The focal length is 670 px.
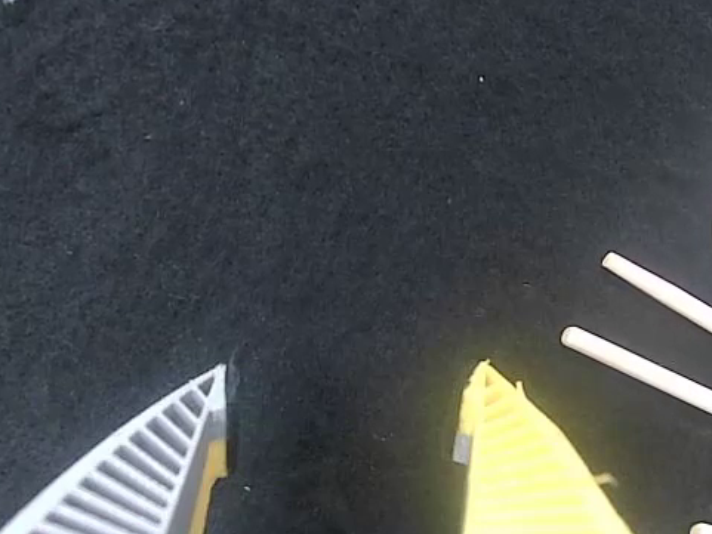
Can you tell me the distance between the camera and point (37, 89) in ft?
0.577

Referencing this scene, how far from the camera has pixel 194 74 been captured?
0.613 feet

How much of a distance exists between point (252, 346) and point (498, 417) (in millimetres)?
68

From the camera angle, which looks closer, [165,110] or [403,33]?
[165,110]

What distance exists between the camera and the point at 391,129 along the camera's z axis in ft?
0.638

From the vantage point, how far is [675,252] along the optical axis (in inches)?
7.87

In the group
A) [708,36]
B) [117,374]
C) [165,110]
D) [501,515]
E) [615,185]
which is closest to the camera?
[501,515]

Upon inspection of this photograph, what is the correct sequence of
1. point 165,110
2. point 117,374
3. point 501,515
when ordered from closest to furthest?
point 501,515 < point 117,374 < point 165,110

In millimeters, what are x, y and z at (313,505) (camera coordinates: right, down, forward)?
(-10, 56, 157)

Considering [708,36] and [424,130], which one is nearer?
[424,130]

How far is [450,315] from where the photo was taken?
0.180 m

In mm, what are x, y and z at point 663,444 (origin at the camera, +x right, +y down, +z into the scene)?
(79, 46, 180)

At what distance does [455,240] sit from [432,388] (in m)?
0.042

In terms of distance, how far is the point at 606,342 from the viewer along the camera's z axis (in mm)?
186

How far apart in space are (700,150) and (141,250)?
16.7cm

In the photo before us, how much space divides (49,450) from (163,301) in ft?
0.142

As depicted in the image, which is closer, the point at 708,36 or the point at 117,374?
the point at 117,374

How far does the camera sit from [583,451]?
0.175 m

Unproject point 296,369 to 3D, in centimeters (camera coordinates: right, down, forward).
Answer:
(-1.5, 2.5, 16.6)

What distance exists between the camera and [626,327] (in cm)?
18.9

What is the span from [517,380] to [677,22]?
13.4 cm

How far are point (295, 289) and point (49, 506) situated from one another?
0.307 feet

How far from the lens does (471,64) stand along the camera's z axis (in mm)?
207
